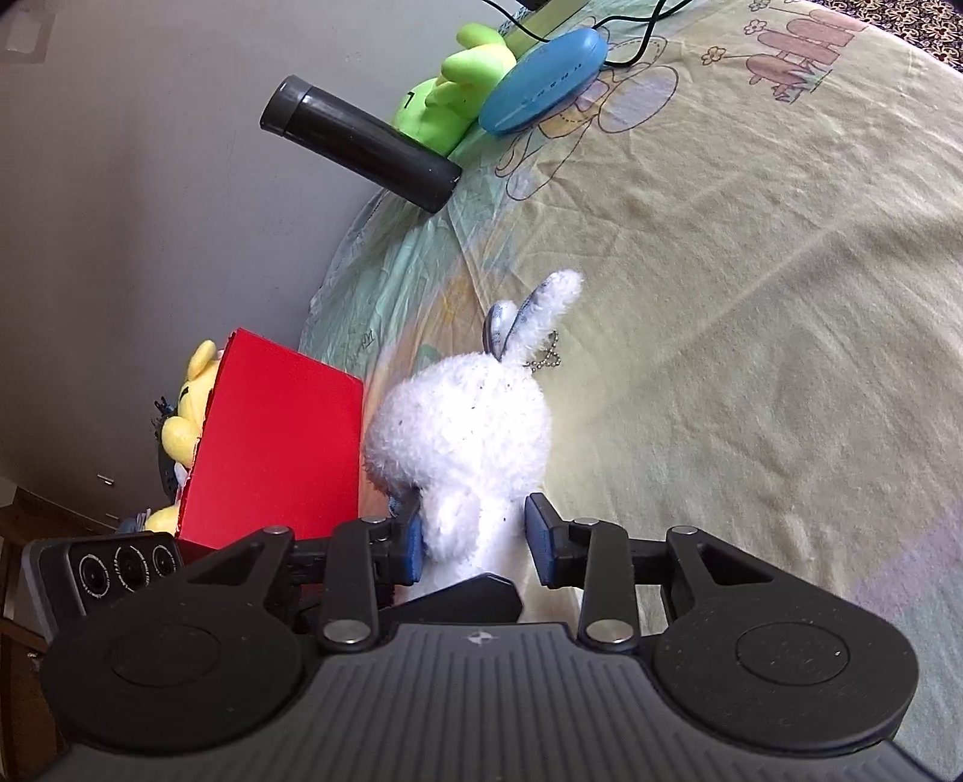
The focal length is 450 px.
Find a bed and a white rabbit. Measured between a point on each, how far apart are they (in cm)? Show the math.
Bed: at (752, 301), depth ≈ 13.8 cm
White rabbit: at (463, 434), depth ≈ 13.8 cm
Gap across the image ≈ 11.2 cm
Depth gap = 13.8 − 13.8 = 0.0 cm
Straight-line distance = √(gap across the image² + depth gap²) = √(11.2² + 0.0²) = 11.2 cm
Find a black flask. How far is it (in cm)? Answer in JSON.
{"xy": [361, 145], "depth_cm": 36.9}
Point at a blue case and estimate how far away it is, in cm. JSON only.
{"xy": [541, 76], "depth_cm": 29.2}
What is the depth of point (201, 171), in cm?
58.6
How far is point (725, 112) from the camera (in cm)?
16.9
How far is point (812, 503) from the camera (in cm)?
10.1
